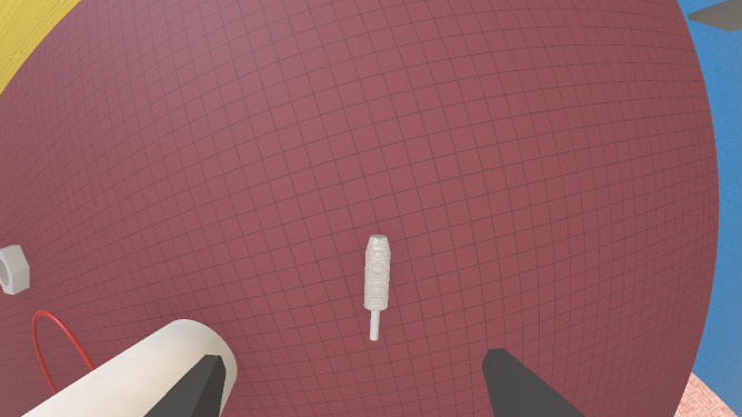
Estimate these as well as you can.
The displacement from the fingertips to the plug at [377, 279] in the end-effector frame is 0.4 inches to the right, 0.2 inches up and 1.6 inches forward.
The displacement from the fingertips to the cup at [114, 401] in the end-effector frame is 3.5 inches to the left, 0.3 inches down and 0.7 inches back.
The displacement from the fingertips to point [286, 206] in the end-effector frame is 1.1 inches to the left, 1.2 inches up and 2.5 inches forward.
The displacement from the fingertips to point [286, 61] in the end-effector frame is 1.1 inches to the left, 3.7 inches up and 3.2 inches forward.
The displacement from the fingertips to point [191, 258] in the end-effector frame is 3.2 inches to the left, 0.1 inches up and 2.5 inches forward.
